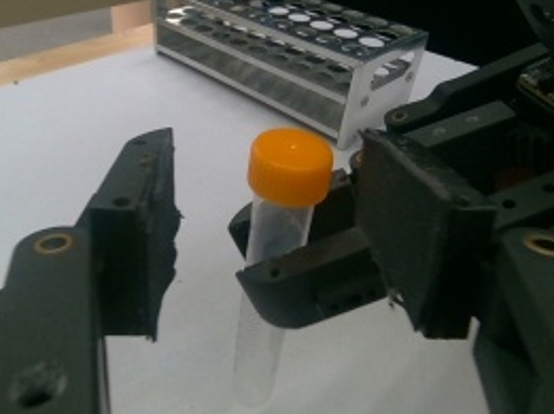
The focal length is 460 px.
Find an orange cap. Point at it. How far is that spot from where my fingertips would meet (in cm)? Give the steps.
Where the fingertips would meet: pixel (261, 167), depth ≈ 11.2 cm
Orange cap: pixel (291, 162), depth ≈ 11.3 cm
Forward = object depth − fingertip depth = 11.3 − 11.2 = 0.1 cm
Right of the fingertips ≈ 0.8 cm
Down from the fingertips ≈ -0.1 cm
Total distance = √(forward² + right² + down²) = √(0.1² + 0.8² + (-0.1)²) = 0.8 cm
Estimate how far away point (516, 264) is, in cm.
6.6
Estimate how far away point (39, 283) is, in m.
0.061
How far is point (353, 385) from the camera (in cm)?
20.7
